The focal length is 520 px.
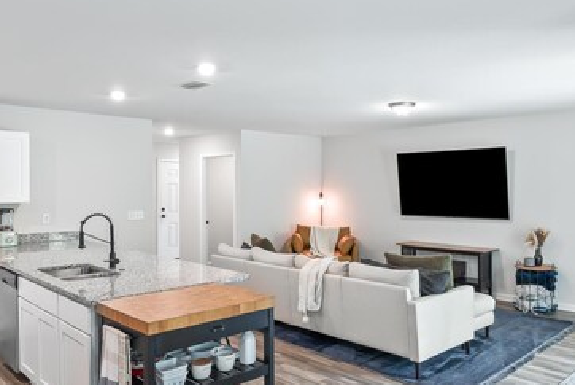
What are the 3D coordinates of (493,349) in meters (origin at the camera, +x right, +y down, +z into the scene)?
(1.85, 1.42, 4.69)

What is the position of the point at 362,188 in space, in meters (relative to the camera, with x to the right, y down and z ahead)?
(1.18, -0.04, 8.36)

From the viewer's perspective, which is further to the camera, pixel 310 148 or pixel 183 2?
pixel 310 148

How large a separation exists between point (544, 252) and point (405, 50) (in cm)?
409

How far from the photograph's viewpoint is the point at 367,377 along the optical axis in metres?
3.96

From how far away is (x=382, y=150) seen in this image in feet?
26.6

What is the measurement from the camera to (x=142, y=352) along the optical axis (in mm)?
2332

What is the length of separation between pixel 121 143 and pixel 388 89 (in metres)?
3.24

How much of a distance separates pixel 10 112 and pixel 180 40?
119 inches

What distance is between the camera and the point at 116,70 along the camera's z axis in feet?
13.1

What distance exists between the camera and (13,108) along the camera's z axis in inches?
212

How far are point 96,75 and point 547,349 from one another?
4543 mm

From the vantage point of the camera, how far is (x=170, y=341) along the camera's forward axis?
2387mm

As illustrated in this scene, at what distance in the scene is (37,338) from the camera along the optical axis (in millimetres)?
3329

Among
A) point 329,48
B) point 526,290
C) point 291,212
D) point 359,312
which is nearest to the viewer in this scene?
point 329,48

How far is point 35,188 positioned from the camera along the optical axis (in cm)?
550

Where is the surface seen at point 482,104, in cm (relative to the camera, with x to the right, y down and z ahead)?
(204, -91, 571)

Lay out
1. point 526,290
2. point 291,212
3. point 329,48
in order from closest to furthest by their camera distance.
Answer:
point 329,48
point 526,290
point 291,212

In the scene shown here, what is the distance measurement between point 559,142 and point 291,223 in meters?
3.88

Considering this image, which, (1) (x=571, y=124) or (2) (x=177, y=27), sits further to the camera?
(1) (x=571, y=124)

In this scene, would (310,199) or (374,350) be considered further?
(310,199)

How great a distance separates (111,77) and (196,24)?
1.49m

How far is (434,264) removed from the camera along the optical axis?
14.9ft
